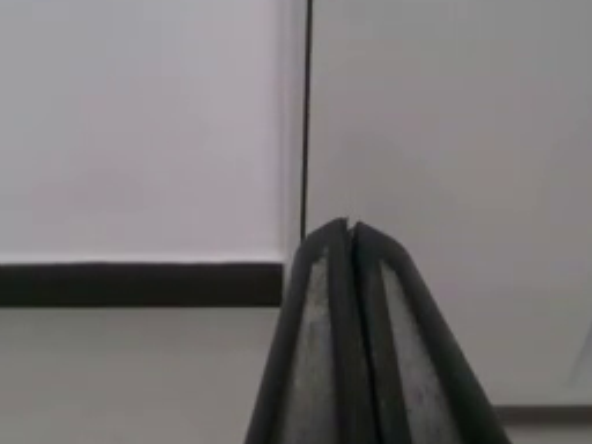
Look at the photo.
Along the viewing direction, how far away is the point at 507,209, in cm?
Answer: About 61.6 cm.
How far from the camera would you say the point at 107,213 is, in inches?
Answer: About 38.7 in.
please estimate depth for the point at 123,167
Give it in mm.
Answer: About 943 mm.
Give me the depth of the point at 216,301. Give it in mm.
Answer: About 1062 mm.
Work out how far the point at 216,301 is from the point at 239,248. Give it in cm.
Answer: About 9.2 cm.
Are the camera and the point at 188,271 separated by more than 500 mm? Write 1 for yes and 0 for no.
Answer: 1
